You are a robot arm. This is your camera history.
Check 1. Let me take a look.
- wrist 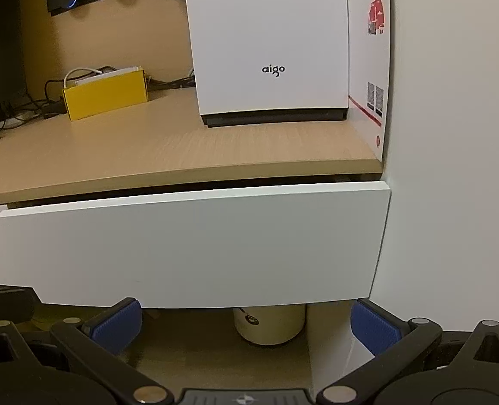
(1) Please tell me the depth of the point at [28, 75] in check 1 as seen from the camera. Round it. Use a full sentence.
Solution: The point at [28, 75] in check 1 is at a depth of 0.73 metres.
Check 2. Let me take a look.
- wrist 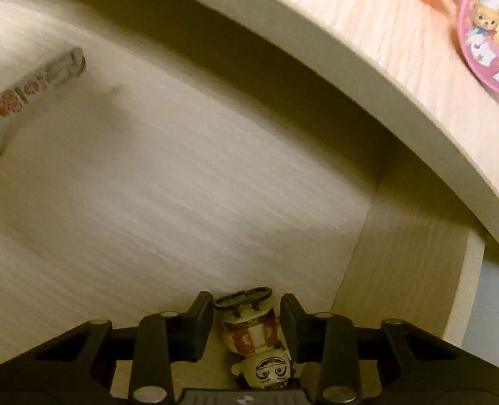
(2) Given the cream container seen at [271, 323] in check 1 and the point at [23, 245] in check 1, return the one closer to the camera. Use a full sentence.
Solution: From the camera's viewpoint, the closer of the cream container seen at [271, 323] in check 1 and the point at [23, 245] in check 1 is the point at [23, 245] in check 1.
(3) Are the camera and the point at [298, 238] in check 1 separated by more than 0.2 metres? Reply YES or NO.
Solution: YES
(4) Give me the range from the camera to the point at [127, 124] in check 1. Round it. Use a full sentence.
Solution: The point at [127, 124] in check 1 appears at a camera distance of 0.50 metres.
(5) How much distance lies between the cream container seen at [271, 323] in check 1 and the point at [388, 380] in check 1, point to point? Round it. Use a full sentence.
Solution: A string stretched from the cream container seen at [271, 323] in check 1 to the point at [388, 380] in check 1 would measure 0.84 metres.
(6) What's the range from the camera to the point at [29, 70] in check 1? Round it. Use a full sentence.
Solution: The distance between the lens and the point at [29, 70] in check 1 is 0.73 metres.
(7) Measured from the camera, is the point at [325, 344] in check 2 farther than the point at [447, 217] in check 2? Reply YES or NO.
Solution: NO
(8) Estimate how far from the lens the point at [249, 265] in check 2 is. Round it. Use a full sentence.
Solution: The estimated depth of the point at [249, 265] in check 2 from the camera is 0.19 metres.
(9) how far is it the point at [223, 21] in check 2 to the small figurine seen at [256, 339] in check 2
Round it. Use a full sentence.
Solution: The segment joining the point at [223, 21] in check 2 and the small figurine seen at [256, 339] in check 2 has a length of 0.20 metres.
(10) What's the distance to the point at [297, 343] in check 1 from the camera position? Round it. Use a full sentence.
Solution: Seen from the camera, the point at [297, 343] in check 1 lies at a depth of 0.91 metres.
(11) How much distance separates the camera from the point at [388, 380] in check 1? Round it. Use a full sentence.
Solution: The photo places the point at [388, 380] in check 1 at a depth of 0.06 metres.
